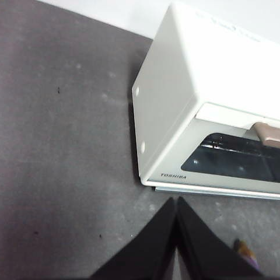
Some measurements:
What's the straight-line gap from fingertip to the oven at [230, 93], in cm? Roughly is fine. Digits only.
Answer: 18
